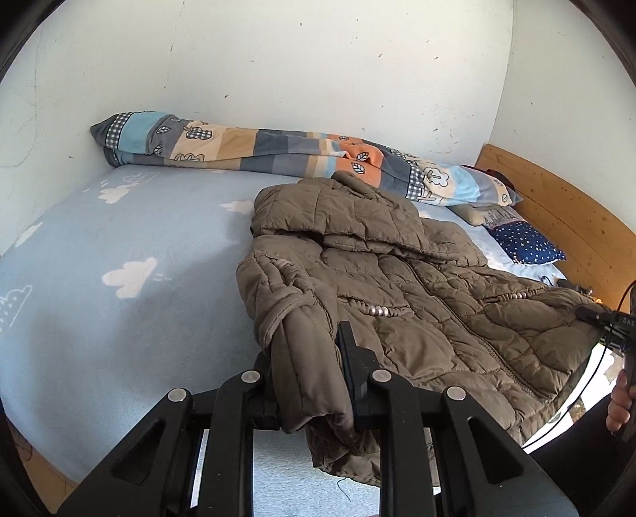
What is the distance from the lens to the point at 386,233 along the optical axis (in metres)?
0.392

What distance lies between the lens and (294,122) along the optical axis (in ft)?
3.577

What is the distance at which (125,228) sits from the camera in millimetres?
372

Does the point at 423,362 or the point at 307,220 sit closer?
the point at 423,362

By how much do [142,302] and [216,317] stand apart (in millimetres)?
108

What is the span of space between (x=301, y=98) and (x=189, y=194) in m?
0.848

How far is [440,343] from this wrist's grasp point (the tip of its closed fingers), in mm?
169

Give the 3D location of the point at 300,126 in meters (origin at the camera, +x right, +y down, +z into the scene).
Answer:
(-0.081, -0.709, 1.107)

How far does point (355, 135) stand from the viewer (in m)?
1.163

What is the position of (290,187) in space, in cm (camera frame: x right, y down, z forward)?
(-5.0, -15.3, 45.9)

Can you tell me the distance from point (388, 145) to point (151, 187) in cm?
118.0

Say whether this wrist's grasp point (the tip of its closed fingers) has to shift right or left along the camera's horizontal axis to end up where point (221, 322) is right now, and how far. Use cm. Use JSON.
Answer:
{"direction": "left", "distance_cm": 11.2}

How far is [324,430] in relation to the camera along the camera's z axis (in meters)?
0.075

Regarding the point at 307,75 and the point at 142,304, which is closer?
the point at 142,304

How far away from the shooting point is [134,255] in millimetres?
321

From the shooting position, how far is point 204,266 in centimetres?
34.2

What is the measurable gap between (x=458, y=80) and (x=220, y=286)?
1.611 metres

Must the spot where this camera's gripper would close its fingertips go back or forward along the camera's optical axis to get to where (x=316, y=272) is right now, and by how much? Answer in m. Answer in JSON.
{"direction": "forward", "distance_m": 0.178}

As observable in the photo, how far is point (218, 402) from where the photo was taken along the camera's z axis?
6.2 cm

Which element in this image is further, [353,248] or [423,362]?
[353,248]

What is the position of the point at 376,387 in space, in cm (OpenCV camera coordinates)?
(2.0, 4.0, 7.1)

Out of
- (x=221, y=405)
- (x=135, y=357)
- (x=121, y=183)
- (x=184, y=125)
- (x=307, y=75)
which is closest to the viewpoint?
(x=221, y=405)

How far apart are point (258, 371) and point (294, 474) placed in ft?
0.557

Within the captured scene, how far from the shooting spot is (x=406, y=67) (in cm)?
92.1

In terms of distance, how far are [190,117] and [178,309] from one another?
120.1 cm

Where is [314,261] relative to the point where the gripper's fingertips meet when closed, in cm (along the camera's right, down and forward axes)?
(-0.3, -4.1, 20.5)

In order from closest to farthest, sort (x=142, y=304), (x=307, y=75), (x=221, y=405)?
(x=221, y=405) → (x=142, y=304) → (x=307, y=75)
